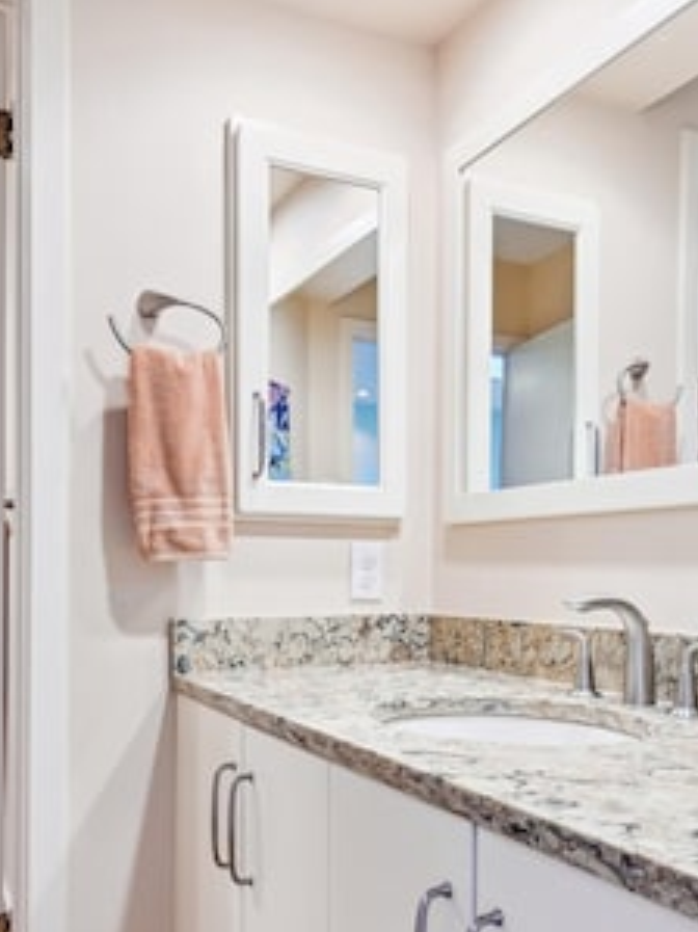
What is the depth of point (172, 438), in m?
1.598
